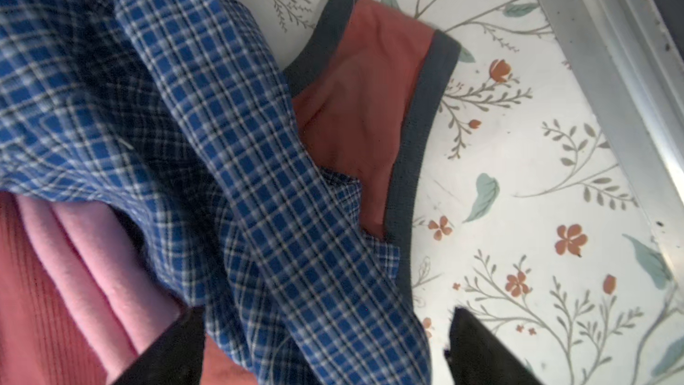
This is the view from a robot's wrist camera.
1. Would the part of the cloth at pixel column 235, row 175 be in the half of this photo touching the neighbouring image if the neighbour went on the right?
A: yes
B: no
B
2. If the camera swivels sideways, in which direction, right or left, is the light pink garment at pixel column 92, row 262 lost before it is ever centred?
A: right
B: left
A
